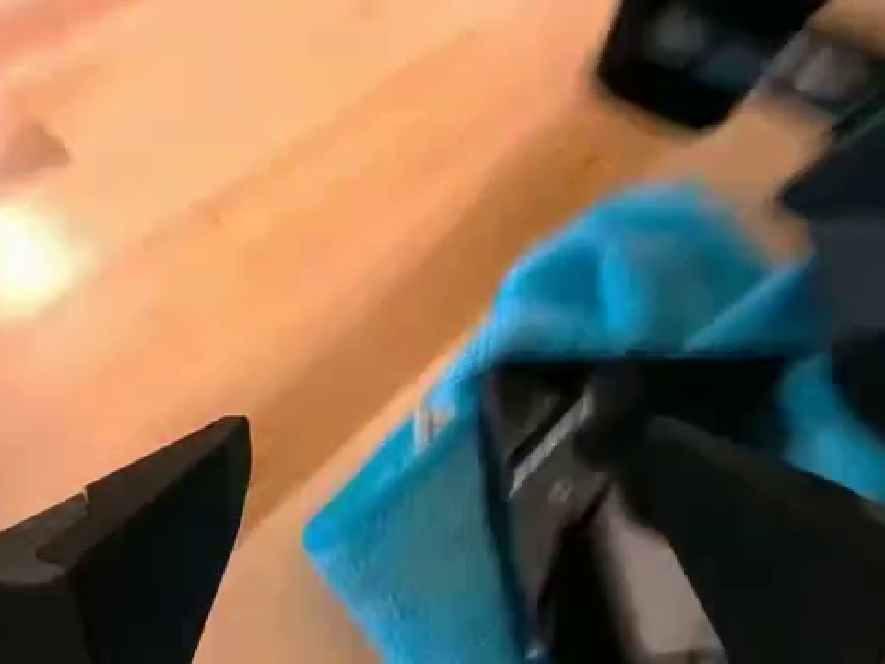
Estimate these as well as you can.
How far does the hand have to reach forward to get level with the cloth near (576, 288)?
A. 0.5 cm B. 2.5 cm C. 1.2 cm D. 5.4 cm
D.
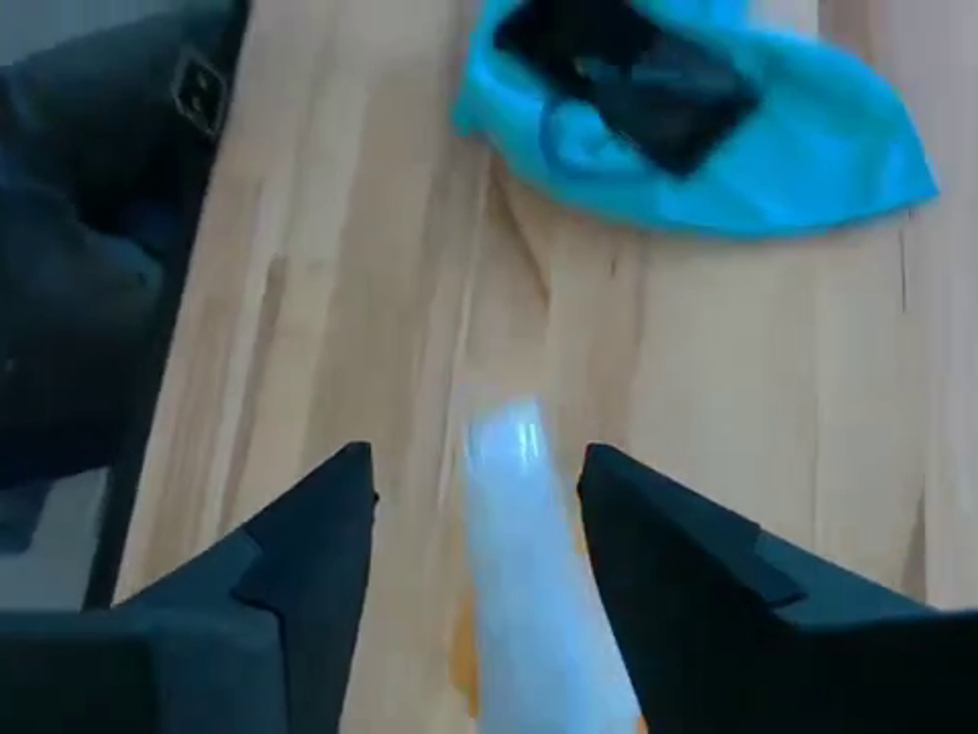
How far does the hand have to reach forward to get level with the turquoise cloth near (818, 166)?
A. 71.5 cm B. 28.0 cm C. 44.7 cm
B.
